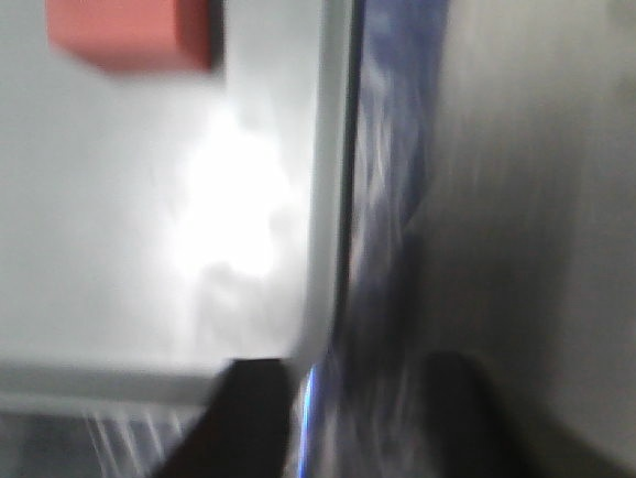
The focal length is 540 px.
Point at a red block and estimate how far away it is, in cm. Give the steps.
Position in the image: (121, 35)
Endpoints: (48, 35), (208, 35)
Size in the image = 208 - 48 = 160 px
Physical size ~ 4.6 cm
Depth = focal length * physical size / size in the image = 540 * 4.6 / 160 = 15.5 cm
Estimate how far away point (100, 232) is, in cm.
19.4
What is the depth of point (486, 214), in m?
0.193
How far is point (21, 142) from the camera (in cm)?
19.1
